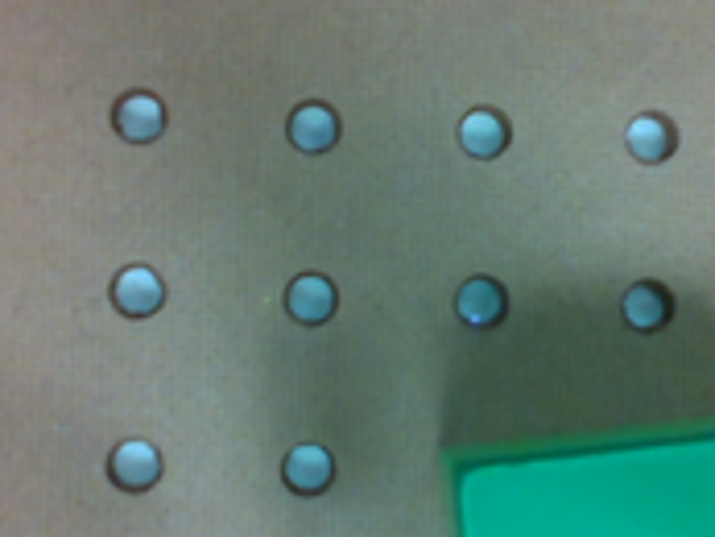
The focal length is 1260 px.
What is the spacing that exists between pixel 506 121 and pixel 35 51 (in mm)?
69

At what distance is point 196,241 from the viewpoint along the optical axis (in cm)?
18.8

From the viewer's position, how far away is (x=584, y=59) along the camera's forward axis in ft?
0.625

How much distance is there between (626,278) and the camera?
7.44 inches

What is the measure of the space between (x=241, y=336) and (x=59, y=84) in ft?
0.146

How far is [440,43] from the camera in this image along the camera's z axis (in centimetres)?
19.0

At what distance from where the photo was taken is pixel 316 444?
187mm

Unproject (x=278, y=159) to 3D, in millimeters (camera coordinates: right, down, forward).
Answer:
(-11, -16, 189)

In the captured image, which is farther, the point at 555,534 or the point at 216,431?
the point at 216,431

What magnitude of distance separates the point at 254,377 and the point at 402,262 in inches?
1.09

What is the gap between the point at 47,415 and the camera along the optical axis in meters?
0.186

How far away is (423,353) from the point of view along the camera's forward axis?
18.8cm

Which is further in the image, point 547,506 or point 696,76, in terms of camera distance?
point 696,76

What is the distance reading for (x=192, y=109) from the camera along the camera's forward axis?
0.621 ft

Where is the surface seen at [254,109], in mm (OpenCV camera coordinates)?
(-15, -23, 189)

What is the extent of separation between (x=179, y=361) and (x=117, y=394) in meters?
0.010

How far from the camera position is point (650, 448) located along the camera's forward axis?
6.22 inches

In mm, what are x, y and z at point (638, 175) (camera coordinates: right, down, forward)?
(42, -14, 190)

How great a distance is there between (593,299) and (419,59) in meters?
0.044

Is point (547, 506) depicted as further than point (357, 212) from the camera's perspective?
No
